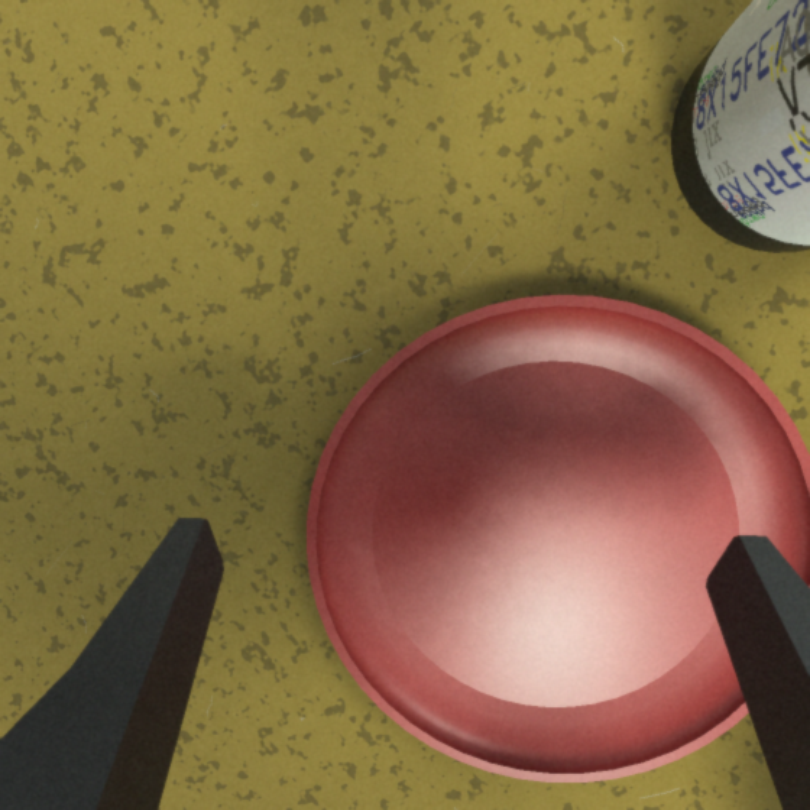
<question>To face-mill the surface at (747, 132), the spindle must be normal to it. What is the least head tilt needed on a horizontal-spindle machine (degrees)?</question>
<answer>0</answer>
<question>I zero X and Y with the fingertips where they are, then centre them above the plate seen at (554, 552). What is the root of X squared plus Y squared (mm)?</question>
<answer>28</answer>
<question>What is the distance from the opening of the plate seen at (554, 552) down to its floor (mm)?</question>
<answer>8</answer>
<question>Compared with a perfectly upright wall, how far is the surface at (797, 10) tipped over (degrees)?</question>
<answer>0</answer>
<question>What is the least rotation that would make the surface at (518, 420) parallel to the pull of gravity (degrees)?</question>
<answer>90</answer>
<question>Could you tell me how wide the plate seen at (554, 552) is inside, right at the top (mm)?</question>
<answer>128</answer>
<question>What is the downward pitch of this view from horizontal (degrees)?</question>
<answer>80</answer>
